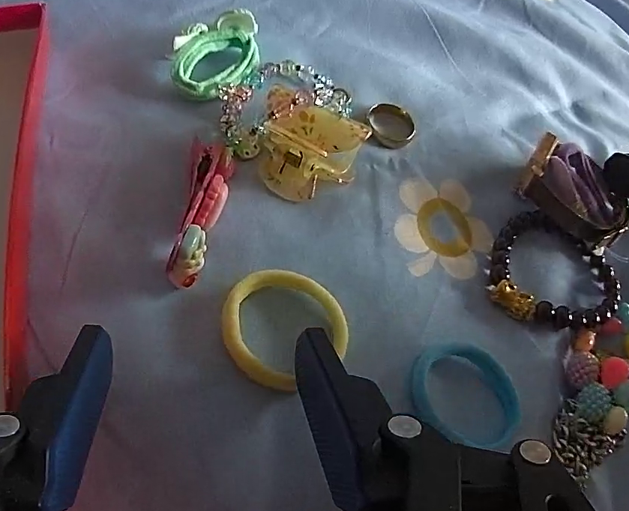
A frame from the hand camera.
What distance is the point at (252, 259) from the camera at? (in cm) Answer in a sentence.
In this image, the depth of the point at (252, 259) is roughly 15.2 cm.
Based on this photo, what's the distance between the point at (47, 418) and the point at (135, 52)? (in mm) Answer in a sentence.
A straight line from the point at (47, 418) to the point at (135, 52) would be 181 mm long.
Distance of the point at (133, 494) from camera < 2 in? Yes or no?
no
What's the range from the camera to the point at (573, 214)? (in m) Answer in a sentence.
From where the picture was taken, the point at (573, 214) is about 0.173 m away.
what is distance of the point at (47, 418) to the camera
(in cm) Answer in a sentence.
The point at (47, 418) has a depth from the camera of 7.3 cm.
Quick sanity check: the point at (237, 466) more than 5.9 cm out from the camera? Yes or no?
yes
